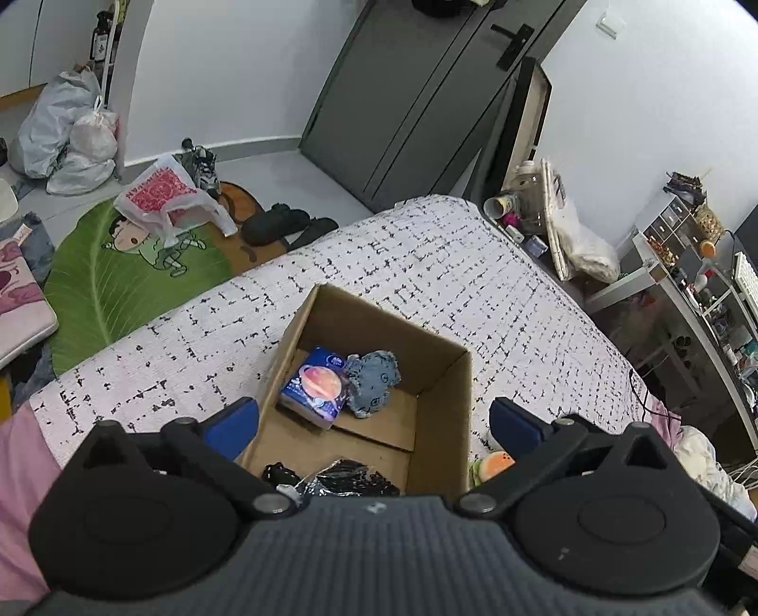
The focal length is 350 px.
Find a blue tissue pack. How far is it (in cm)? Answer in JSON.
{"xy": [314, 392], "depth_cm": 29.0}
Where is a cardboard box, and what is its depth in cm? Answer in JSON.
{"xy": [414, 441], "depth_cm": 32.5}
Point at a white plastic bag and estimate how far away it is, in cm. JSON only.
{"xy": [161, 202], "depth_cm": 82.9}
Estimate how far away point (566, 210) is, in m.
0.871
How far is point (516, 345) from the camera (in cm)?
50.9
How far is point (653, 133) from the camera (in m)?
0.752
